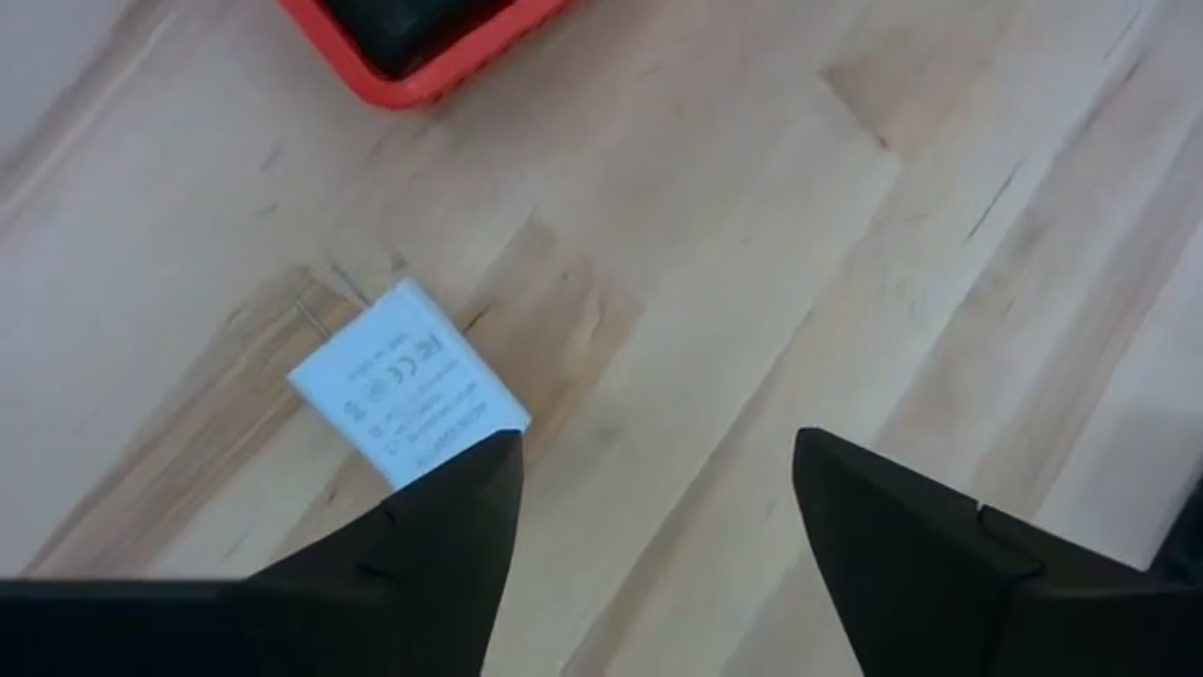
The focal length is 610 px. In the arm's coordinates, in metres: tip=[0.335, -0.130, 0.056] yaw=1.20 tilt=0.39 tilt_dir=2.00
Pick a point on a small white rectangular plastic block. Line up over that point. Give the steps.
Small white rectangular plastic block: at (408, 382)
Spot straight below the gripper: (575, 392)
Offset right in the image ≈ -0.046 m
Offset up in the image ≈ 0.008 m
Image right, in the arm's axes = (cos(yaw), sin(yaw)) = (cos(1.20), sin(1.20)) = (0.362, 0.932)
Image up, in the arm's axes = (-sin(yaw), cos(yaw)) = (-0.932, 0.362)
Move = offset right * image right + offset up * image up = -0.046 * (0.362, 0.932) + 0.008 * (-0.932, 0.362) = (-0.024, -0.040) m
Goal = tip + move = (0.335, -0.130) + (-0.024, -0.040) = (0.311, -0.170) m
Length of the move = sqrt((-0.024)^2 + (-0.040)^2) = 0.047 m
Lined up already (within 0.02 m)? 0.047 >= 0.02, so no
